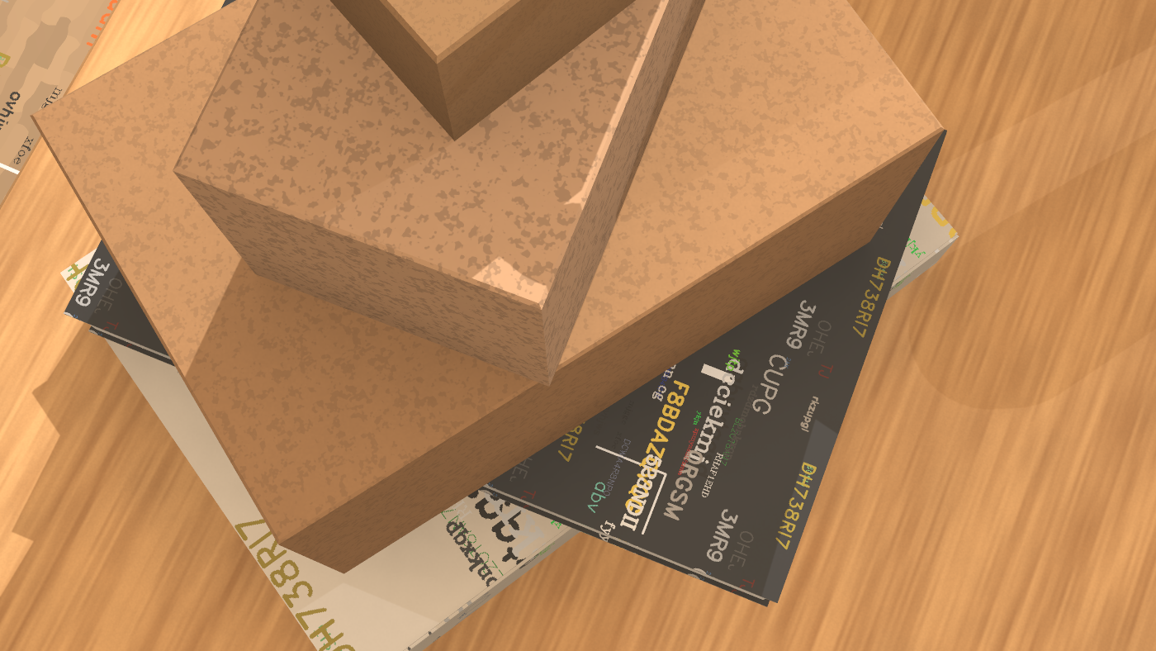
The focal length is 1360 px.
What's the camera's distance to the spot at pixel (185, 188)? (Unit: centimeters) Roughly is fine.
33
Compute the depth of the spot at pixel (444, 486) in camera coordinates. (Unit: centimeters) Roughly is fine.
37
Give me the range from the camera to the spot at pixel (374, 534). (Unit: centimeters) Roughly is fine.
37
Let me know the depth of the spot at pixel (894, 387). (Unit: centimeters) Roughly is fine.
47
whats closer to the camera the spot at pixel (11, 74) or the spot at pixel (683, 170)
spot at pixel (683, 170)
